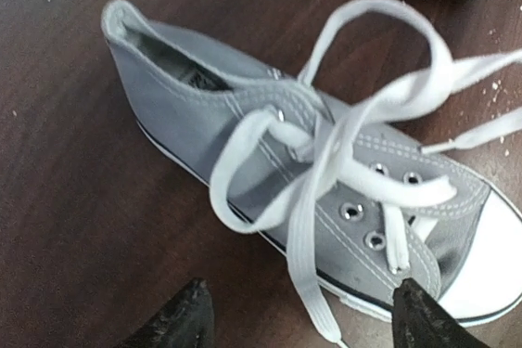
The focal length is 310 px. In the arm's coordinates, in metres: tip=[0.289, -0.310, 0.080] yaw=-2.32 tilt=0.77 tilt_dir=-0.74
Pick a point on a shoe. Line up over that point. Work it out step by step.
Shoe: at (366, 211)
Where the gripper would land: (302, 275)
Gap right in the image ≈ 0.024 m
Gap up in the image ≈ 0.030 m
Image right, in the arm's axes = (cos(yaw), sin(yaw)) = (cos(-2.32), sin(-2.32)) = (-0.681, -0.732)
Image up, in the arm's axes = (-sin(yaw), cos(yaw)) = (0.732, -0.681)
Move = gap right × image right + gap up × image up = 0.024 × (-0.681, -0.732) + 0.030 × (0.732, -0.681) = (0.006, -0.038) m
New position = tip + move = (0.289, -0.310) + (0.006, -0.038) = (0.295, -0.348) m
Length of the move = √(0.006² + (-0.038)²) = 0.038 m
Already lined up (within 0.02 m)? 0.038 ≥ 0.02, so no
